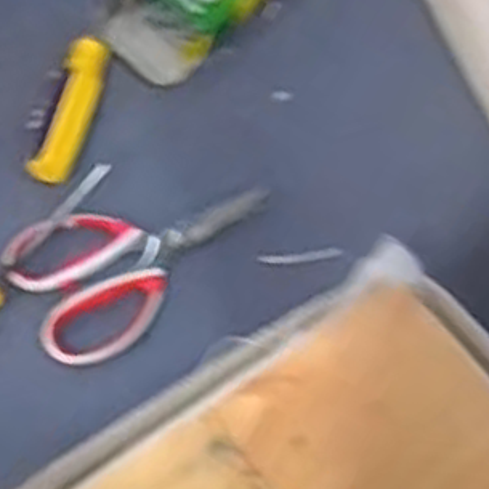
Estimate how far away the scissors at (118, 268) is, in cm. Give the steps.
Edges: (39, 327), (267, 197)
True size across the line of sight ≈ 18.5 cm
Apparent size = √((267 - 39)² + (327 - 197)²) = 262 px
Focal length ≈ 1090 px
Depth = focal length × true size / apparent size = 1090 × 18.5 / 262 = 77.0 cm
